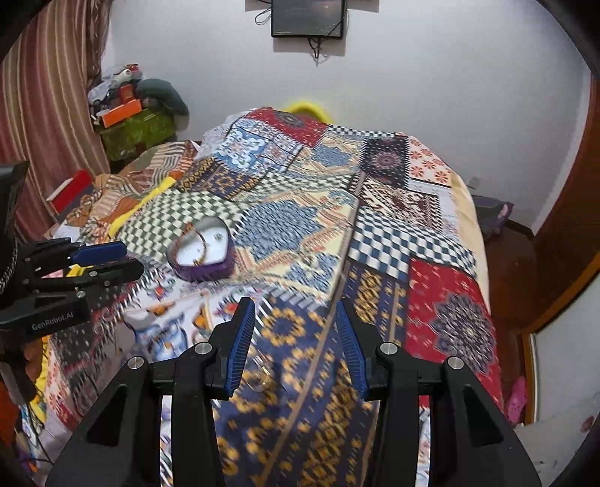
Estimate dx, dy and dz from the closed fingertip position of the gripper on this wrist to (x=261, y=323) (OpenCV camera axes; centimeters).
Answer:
(-3.1, 3.8, 8.8)

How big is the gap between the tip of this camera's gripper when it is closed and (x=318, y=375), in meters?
0.092

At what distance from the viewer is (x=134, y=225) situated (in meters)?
0.370

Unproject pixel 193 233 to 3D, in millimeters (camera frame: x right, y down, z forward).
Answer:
(-146, -21, 323)

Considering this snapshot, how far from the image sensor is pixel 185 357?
0.223 ft

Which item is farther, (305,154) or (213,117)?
(213,117)

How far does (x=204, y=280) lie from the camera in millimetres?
294

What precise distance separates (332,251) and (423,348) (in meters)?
0.157

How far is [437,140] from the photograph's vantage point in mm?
1118

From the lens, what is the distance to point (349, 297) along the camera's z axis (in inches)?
9.69

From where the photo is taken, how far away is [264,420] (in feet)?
0.466

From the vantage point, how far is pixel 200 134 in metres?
1.526

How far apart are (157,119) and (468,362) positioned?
74.62 inches

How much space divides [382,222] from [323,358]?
0.241 m

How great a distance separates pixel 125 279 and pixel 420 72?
4.869 feet

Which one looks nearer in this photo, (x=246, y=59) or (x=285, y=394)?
(x=285, y=394)

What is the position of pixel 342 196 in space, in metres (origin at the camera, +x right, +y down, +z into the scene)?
(0.086, -0.089, 0.385)

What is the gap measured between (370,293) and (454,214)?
382 mm

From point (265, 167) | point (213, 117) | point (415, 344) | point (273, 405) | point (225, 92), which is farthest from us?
point (213, 117)

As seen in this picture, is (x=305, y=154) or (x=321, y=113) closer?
(x=305, y=154)

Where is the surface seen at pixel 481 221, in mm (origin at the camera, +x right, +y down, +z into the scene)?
(1159, -158, 1060)

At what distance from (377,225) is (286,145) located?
1.320 ft

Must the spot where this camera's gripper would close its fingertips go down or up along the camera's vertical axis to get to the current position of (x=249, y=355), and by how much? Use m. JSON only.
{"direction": "down", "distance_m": 0.062}

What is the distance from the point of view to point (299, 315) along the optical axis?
0.228m

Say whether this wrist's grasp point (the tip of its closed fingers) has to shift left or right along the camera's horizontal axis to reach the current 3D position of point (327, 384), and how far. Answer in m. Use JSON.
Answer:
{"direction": "right", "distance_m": 0.029}

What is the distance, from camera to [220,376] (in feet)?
0.207

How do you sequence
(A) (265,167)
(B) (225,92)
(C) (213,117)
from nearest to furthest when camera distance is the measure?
1. (A) (265,167)
2. (B) (225,92)
3. (C) (213,117)
